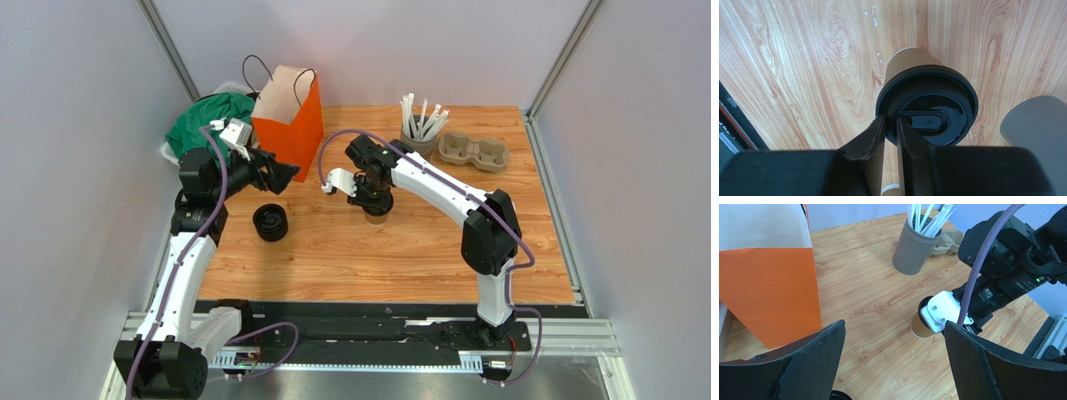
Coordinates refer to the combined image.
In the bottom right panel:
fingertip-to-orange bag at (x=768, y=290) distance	19 cm.
